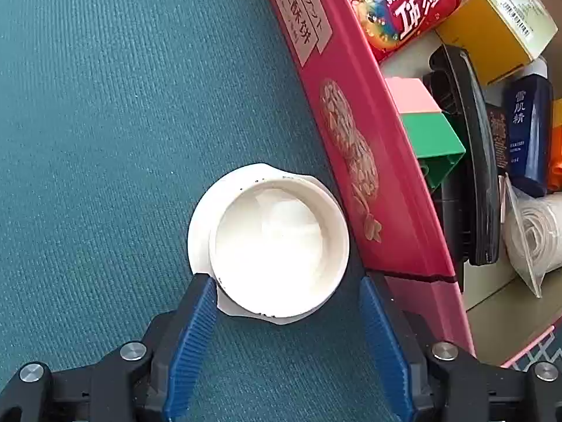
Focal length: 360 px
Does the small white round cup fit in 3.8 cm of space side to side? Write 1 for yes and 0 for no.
0
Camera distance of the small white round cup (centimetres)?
12.0 cm
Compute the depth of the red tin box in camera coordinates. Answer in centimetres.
11.1 cm
